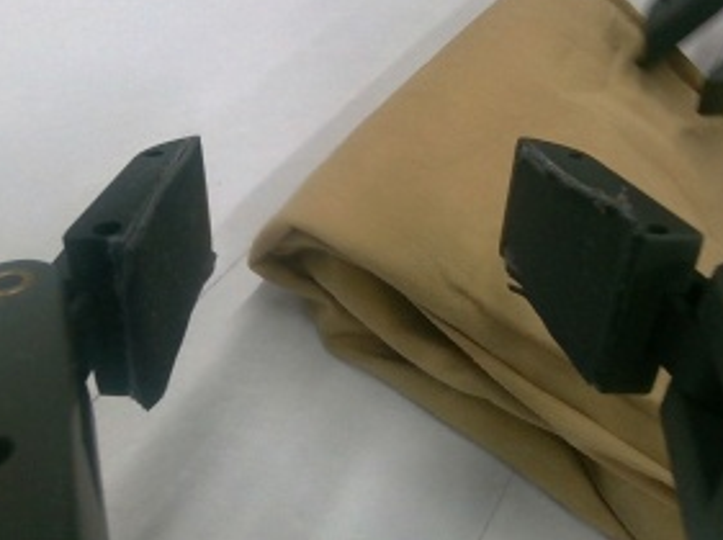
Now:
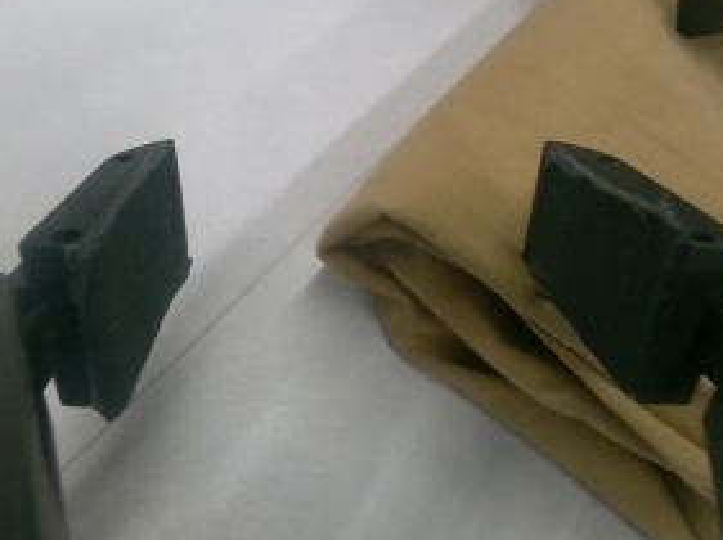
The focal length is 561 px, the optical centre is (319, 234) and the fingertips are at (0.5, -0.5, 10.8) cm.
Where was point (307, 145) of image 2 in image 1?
[250, 174]
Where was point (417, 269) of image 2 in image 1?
[332, 275]
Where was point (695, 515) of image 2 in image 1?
[603, 484]
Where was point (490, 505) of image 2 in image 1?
[418, 481]
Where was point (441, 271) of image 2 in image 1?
[351, 275]
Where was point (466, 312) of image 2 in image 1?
[377, 311]
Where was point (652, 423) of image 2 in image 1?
[545, 398]
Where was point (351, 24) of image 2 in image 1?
[292, 67]
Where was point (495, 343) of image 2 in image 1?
[408, 333]
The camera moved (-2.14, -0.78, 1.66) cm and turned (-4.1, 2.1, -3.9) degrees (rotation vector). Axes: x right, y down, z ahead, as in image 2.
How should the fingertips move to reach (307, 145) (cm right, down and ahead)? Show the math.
Same point in image 1: (250, 174)
Lens distortion: small
Without the rotation = (250, 174) rotated by (4.1, -2.1, 3.9) degrees = (234, 127)
Parallax in x = 234 - 307 = -73 px
Pixels from centre = 234 - 319 = -85 px
Depth = (focal length * move right - pixels from centre * move ahead) / parallax = (561 * (-2.14) - (-85) * 1.66) / (-73) = (-1200.54 - (-141.1)) / (-73) = -1059.44 / (-73) = 14.5 cm
Right of the camera = (x - centre x) * depth / focal length = (307 - 319) * 14.5 / 561 = -0.3 cm
Down from the camera = (y - centre y) * depth / focal length = (145 - 234) * 14.5 / 561 = -2.3 cm
Offset = (right, down, depth) - fingertips = (-0.3, -2.3, 14.5) - (0.5, -0.5, 10.8) = (-0.8, -1.8, 3.7) cm
Between the fingers? no
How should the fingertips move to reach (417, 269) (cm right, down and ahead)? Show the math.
Same point in image 1: (332, 275)
Lens distortion: small
Without the rotation = (332, 275) rotated by (4.1, -2.1, 3.9) degrees = (310, 235)
Parallax in x = 310 - 417 = -107 px
Pixels from centre = 310 - 319 = -9 px
Depth = (focal length * move right - pixels from centre * move ahead) / parallax = (561 * (-2.14) - (-9) * 1.66) / (-107) = (-1200.54 - (-14.94)) / (-107) = -1185.6 / (-107) = 11.1 cm
Right of the camera = (x - centre x) * depth / focal length = (417 - 319) * 11.1 / 561 = 1.9 cm
Down from the camera = (y - centre y) * depth / focal length = (269 - 234) * 11.1 / 561 = 0.7 cm
Offset = (right, down, depth) - fingertips = (1.9, 0.7, 11.1) - (0.5, -0.5, 10.8) = (1.4, 1.2, 0.3) cm
Between the fingers? maybe
